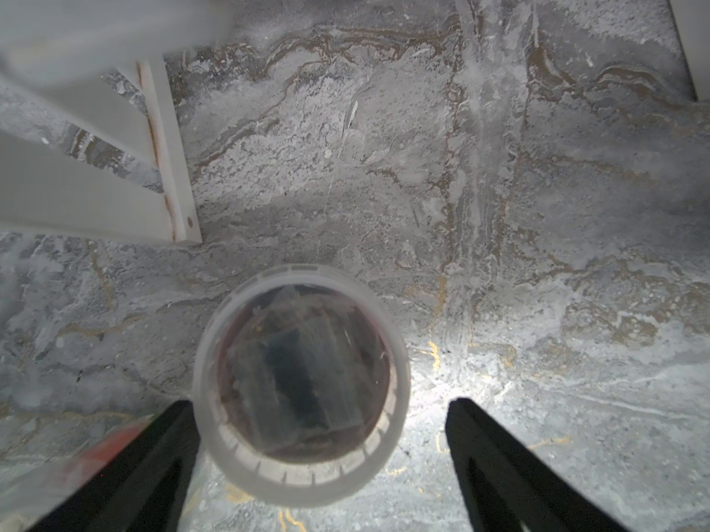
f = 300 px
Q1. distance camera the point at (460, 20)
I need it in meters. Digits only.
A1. 0.160

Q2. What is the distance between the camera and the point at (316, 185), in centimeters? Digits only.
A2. 15.4

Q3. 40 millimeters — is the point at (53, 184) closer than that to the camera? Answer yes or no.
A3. no

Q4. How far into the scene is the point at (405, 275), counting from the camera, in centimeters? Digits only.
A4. 16.0

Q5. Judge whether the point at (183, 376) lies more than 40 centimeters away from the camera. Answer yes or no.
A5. no

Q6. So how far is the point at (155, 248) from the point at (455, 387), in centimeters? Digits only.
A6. 17.1

